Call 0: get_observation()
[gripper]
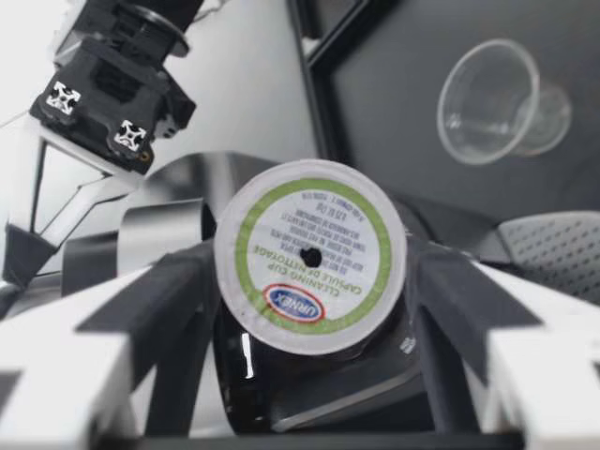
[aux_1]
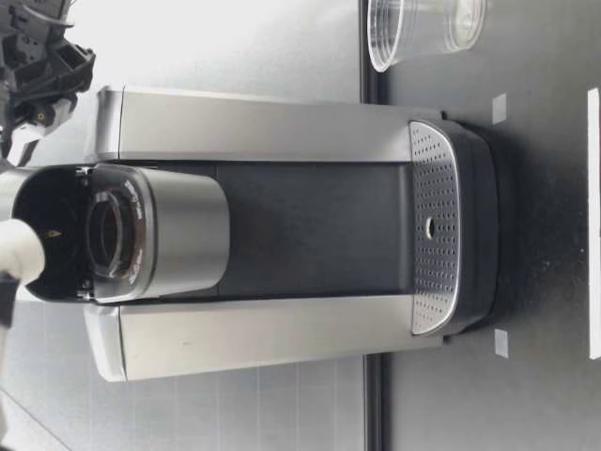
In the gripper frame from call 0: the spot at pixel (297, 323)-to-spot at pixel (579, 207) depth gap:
0.334 m.
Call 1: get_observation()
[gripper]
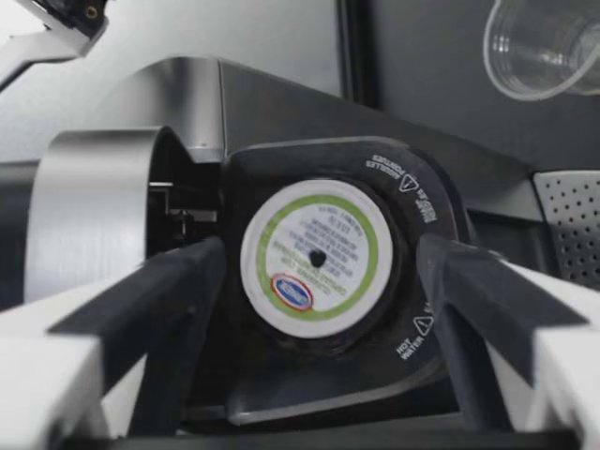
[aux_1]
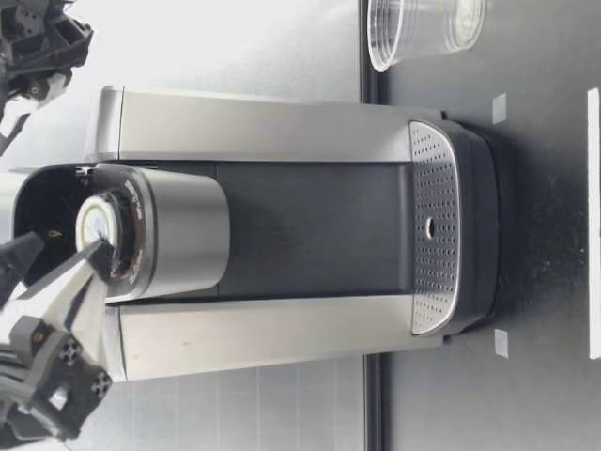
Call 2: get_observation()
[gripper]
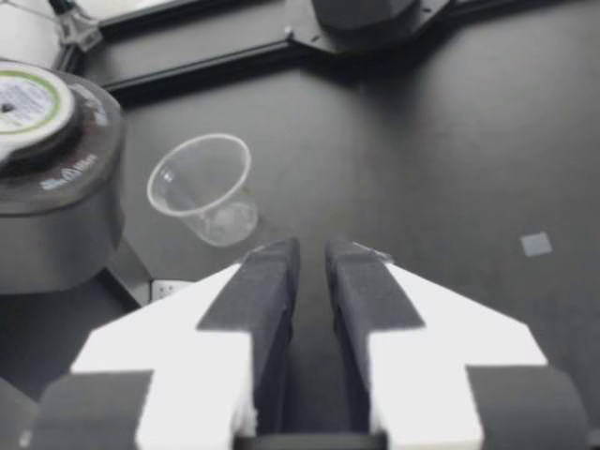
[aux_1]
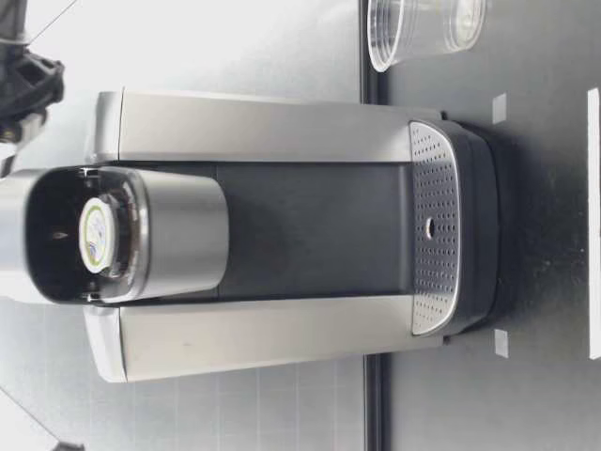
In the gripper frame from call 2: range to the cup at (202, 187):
0.569 m.
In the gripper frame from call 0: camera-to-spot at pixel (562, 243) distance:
0.432 m.
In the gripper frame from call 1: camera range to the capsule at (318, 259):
0.188 m.
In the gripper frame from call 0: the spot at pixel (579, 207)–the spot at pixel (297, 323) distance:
0.393 m.
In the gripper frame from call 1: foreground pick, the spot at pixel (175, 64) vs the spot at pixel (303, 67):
The spot at pixel (175, 64).
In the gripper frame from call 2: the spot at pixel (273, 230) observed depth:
0.542 m.
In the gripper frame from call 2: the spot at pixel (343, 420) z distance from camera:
0.412 m.
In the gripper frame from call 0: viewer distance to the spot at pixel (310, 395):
0.242 m.
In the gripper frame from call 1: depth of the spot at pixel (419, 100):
0.559 m.
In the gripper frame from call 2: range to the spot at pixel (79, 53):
0.831 m.
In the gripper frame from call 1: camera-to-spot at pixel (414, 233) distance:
0.191 m.
